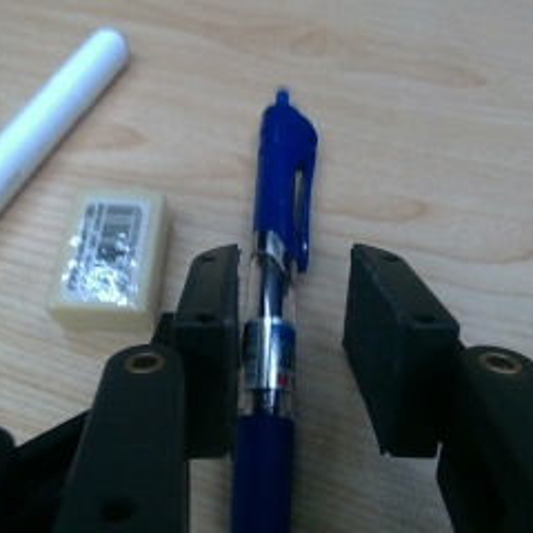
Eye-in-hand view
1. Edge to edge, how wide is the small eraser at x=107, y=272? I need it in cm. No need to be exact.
2
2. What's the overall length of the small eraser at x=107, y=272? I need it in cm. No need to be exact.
3
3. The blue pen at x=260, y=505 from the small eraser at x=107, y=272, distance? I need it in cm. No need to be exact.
6
